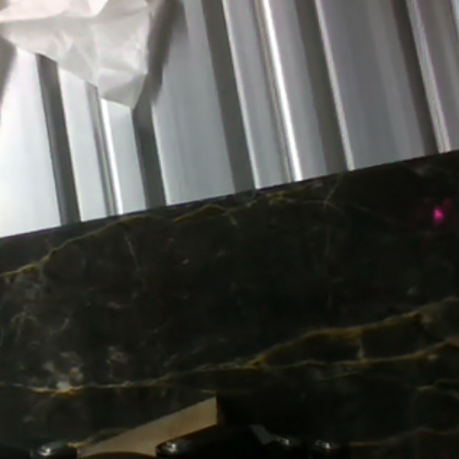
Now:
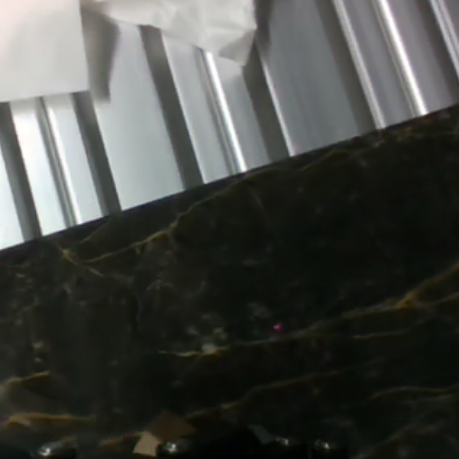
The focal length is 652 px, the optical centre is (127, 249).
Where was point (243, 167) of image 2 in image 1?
[121, 209]
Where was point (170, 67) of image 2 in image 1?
[62, 100]
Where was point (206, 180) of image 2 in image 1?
[83, 218]
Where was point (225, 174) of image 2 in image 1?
[102, 214]
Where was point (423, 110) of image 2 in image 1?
[299, 176]
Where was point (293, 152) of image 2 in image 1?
[170, 202]
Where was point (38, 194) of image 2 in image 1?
out of view
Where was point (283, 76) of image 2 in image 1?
[170, 123]
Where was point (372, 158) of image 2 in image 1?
[243, 217]
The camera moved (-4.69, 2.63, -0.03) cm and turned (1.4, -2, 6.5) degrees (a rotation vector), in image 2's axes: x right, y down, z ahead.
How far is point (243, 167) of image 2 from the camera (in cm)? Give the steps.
Match in image 1: (121, 209)
Lens distortion: small
With the camera's turn undone = (121, 209) rotated by (-1.4, 2, -6.5) degrees = (140, 225)
Shift in x = 140 - 243 = -103 px
Pixels from centre = 140 - 127 = 13 px
Depth = (focal length * move right - pixels from centre * move ahead) / shift = (652 * (-4.69) - 13 * (-0.03)) / (-103) = (-3057.88 - (-0.39)) / (-103) = -3057.49 / (-103) = 29.7 cm
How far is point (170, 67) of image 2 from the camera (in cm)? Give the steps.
Match in image 1: (62, 100)
Lens distortion: small
With the camera's turn undone = (62, 100) rotated by (-1.4, 2, -6.5) degrees = (70, 124)
Shift in x = 70 - 170 = -100 px
Pixels from centre = 70 - 127 = -57 px
Depth = (focal length * move right - pixels from centre * move ahead) / shift = (652 * (-4.69) - (-57) * (-0.03)) / (-100) = (-3057.88 - 1.71) / (-100) = -3059.59 / (-100) = 30.6 cm
